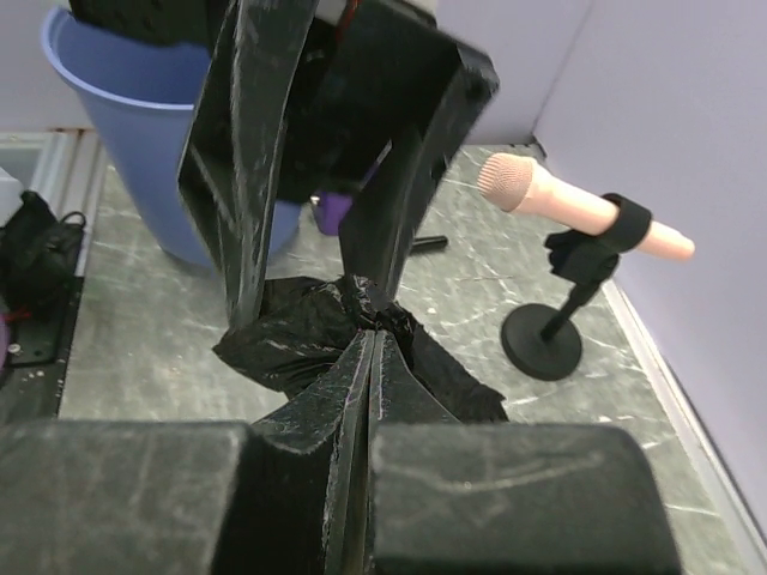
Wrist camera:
**Question:** Is the round black stand at [544, 358] lost if only the right half of the frame is kept?
**Answer:** No

**Question:** If I pad the canvas so the trash bin at [137, 89] ends up centred, which side needs the extra padding, right or left?
**Answer:** Left

